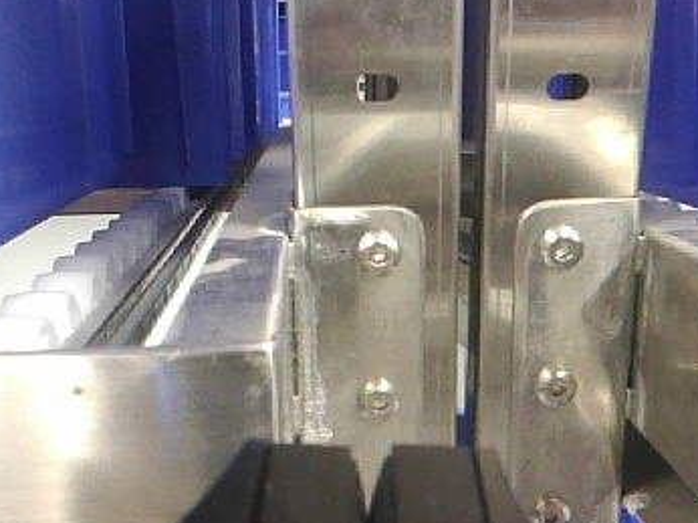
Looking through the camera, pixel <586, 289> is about 29.8 cm away.
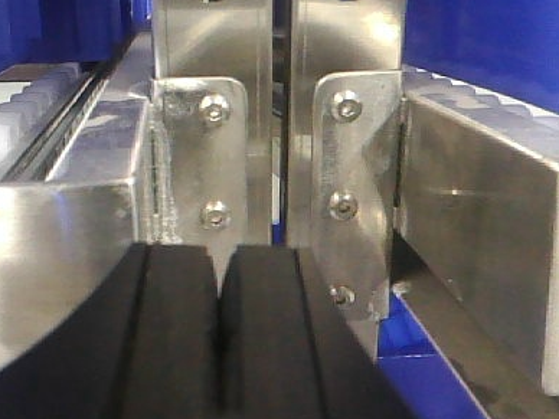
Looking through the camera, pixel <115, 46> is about 69.7 cm away.
